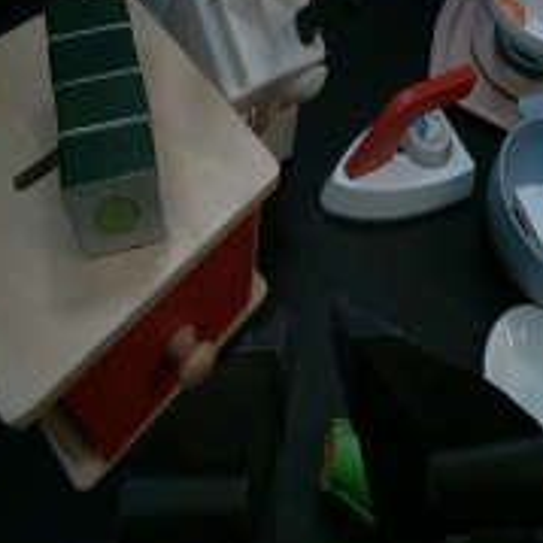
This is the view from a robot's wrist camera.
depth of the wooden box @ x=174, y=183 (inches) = 8.5
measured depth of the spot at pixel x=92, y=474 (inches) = 10.5
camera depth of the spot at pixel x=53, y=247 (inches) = 7.9
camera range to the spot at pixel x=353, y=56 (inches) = 16.0
